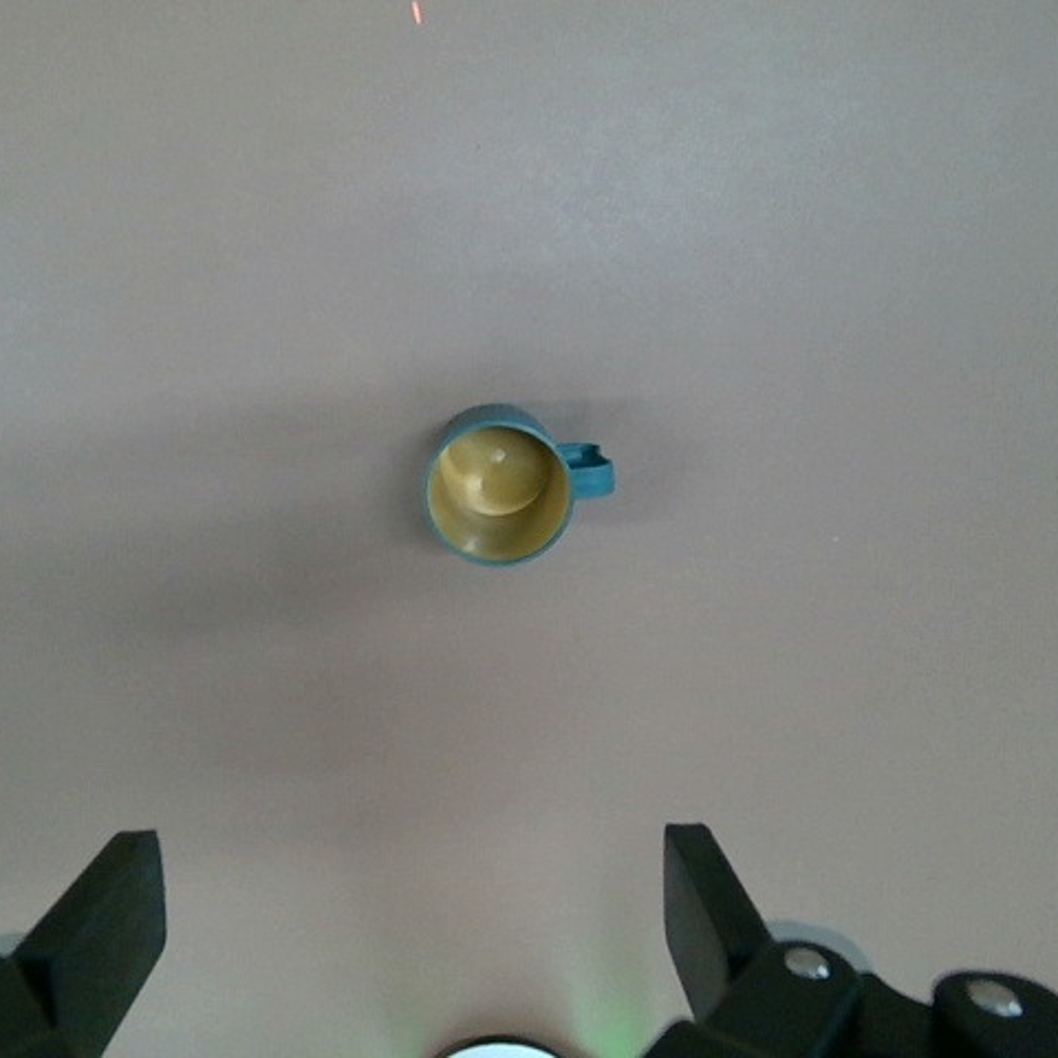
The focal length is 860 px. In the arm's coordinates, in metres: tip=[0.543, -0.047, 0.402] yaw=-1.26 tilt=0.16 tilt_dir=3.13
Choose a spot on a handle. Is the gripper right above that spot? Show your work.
Handle: pixel (589, 468)
Going straight down, the gripper lands at: (477, 467)
Error right in the picture ≈ 0.064 m
Error up in the picture ≈ 0.010 m
Picture right, in the arm's axes = (cos(yaw), sin(yaw)) = (cos(-1.26), sin(-1.26)) = (0.306, -0.952)
Picture up, in the arm's axes = (-sin(yaw), cos(yaw)) = (0.952, 0.306)
Move = error right · picture right + error up · picture up = 0.064 · (0.306, -0.952) + 0.010 · (0.952, 0.306) = (0.029, -0.058) m
Goal = tip + move = (0.543, -0.047) + (0.029, -0.058) = (0.572, -0.105) m
Distance to move = √(0.029² + (-0.058)²) = 0.065 m
Lined up (within 0.02 m)? 0.065 ≥ 0.02, so no
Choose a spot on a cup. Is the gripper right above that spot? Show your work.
Cup: pixel (505, 486)
Going straight down, the gripper lands at: (477, 467)
Error right in the picture ≈ 0.017 m
Error up in the picture ≈ -0.012 m
Picture right, in the arm's axes = (cos(yaw), sin(yaw)) = (cos(-1.26), sin(-1.26)) = (0.306, -0.952)
Picture up, in the arm's axes = (-sin(yaw), cos(yaw)) = (0.952, 0.306)
Move = error right · picture right + error up · picture up = 0.017 · (0.306, -0.952) + (-0.012) · (0.952, 0.306) = (-0.006, -0.020) m
Goal = tip + move = (0.543, -0.047) + (-0.006, -0.020) = (0.537, -0.067) m
Distance to move = √((-0.006)² + (-0.020)²) = 0.021 m
Lined up (within 0.02 m)? 0.021 ≥ 0.02, so no
